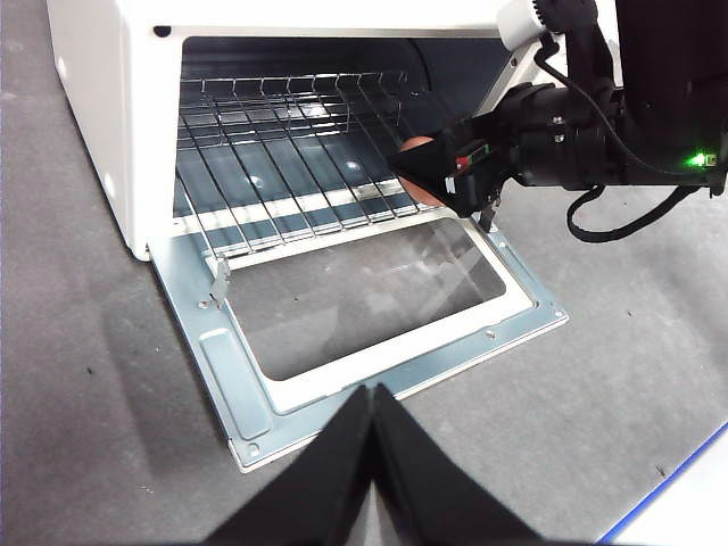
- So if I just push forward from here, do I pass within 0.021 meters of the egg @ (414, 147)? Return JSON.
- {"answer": false}
